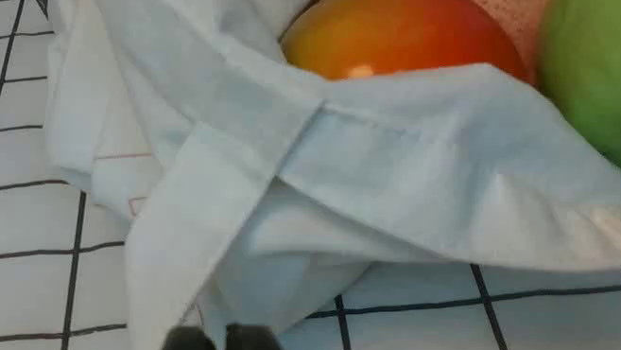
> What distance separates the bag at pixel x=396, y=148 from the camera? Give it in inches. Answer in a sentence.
Along the camera's viewing axis, the bag at pixel x=396, y=148 is 8 in out.
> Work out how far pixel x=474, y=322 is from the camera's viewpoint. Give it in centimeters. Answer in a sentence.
Pixel x=474, y=322 has a depth from the camera of 29 cm.
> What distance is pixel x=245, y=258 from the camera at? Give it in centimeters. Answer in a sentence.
From where the picture was taken, pixel x=245, y=258 is about 22 cm away.
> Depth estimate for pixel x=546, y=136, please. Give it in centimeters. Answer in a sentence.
Pixel x=546, y=136 lies at roughly 23 cm from the camera.
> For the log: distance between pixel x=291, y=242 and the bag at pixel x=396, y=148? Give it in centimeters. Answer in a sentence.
The distance separating pixel x=291, y=242 and the bag at pixel x=396, y=148 is roughly 4 cm.
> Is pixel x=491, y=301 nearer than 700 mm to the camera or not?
yes
